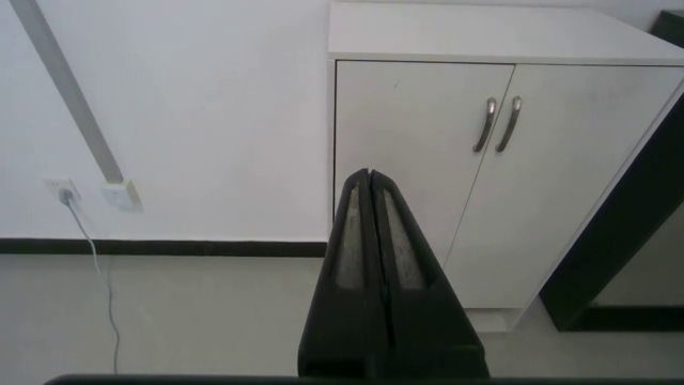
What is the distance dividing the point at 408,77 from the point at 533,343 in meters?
0.84

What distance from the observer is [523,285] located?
768mm

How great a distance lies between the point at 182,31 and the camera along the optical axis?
64.6 centimetres

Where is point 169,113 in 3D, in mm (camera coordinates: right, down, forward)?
(-373, -182, 758)

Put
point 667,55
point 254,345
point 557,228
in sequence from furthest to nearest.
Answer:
point 254,345 → point 557,228 → point 667,55

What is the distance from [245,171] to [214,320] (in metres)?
0.41

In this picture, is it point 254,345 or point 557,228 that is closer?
point 557,228

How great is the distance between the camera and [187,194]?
91.1 centimetres

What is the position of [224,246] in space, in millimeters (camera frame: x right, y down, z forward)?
(-346, 148, 1045)

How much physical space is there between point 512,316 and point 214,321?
0.78m

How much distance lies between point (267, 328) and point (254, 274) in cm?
17.5

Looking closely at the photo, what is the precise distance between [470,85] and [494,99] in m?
0.04

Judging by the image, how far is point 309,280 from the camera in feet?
3.34

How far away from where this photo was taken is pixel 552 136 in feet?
1.67

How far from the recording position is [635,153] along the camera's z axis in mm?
531

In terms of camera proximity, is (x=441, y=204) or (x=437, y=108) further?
(x=441, y=204)

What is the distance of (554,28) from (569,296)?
25.59 inches

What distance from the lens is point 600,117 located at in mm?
489

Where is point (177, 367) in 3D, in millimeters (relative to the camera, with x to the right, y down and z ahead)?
(-395, 414, 841)

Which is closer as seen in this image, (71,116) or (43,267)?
(71,116)

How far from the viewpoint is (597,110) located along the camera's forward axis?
48.2 centimetres

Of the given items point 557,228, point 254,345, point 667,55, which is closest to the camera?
point 667,55

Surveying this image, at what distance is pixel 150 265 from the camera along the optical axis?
1043 millimetres
